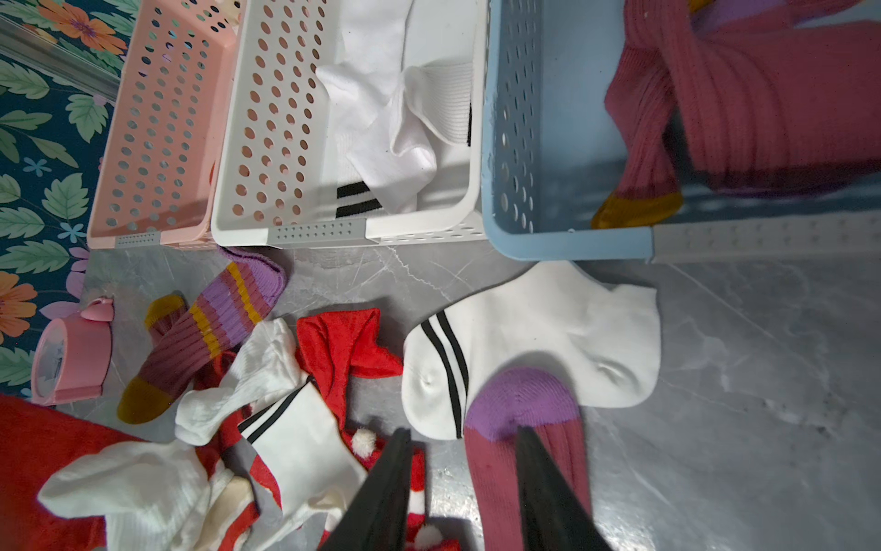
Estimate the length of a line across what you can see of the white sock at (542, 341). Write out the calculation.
Actual size ≈ 16.6 cm
Opposite edges: (403, 368), (659, 320)
Apparent size = sqrt((659 - 403)^2 + (368 - 320)^2) = 260 px
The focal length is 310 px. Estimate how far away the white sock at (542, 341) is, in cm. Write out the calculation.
Depth = focal length * actual size / apparent size = 310 * 16.6 / 260 = 19.8 cm
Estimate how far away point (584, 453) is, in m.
0.18
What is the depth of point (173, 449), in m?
0.25
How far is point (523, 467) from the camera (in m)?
0.08
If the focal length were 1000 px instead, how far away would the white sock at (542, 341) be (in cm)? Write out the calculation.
Depth = focal length * actual size / apparent size = 1000 * 16.6 / 260 = 63.8 cm
